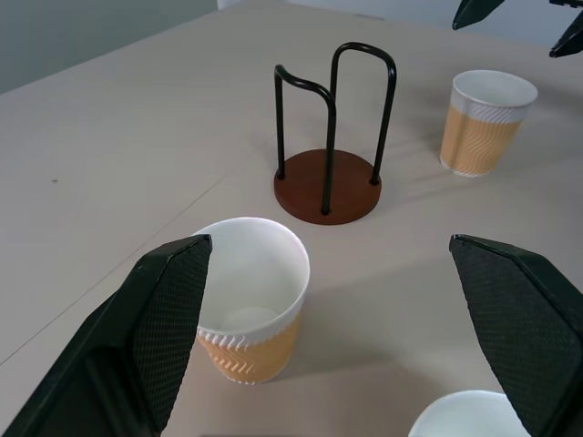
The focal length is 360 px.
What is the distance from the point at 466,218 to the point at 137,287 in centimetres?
31.9

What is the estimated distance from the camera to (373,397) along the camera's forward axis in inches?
8.83

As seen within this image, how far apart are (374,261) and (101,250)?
0.237 m

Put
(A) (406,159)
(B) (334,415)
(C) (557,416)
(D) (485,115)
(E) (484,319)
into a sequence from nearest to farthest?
(C) (557,416), (E) (484,319), (B) (334,415), (D) (485,115), (A) (406,159)

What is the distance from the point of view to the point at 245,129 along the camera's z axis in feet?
1.433

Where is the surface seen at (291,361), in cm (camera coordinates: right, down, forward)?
(0.0, 9.6, 24.1)

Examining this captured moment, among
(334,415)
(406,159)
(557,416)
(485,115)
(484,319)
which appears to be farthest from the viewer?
(406,159)

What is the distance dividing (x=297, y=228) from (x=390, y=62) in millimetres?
156

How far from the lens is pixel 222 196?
358mm

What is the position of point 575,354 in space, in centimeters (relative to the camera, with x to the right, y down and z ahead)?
(4.8, 2.3, 5.9)

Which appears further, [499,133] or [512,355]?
[499,133]

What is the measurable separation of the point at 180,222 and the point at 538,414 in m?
0.309

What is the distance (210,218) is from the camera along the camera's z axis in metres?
0.338

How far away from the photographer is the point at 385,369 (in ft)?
0.774

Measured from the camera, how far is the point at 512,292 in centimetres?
7.5

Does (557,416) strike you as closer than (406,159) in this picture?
Yes

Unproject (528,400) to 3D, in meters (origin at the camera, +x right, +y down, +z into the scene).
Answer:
(0.047, 0.036, 0.071)

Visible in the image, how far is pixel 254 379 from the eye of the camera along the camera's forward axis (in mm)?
220

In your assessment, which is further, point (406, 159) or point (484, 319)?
point (406, 159)

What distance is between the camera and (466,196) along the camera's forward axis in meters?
0.345

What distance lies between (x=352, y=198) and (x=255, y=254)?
0.477ft

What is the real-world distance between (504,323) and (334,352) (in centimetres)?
18.1

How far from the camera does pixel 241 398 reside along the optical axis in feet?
0.742
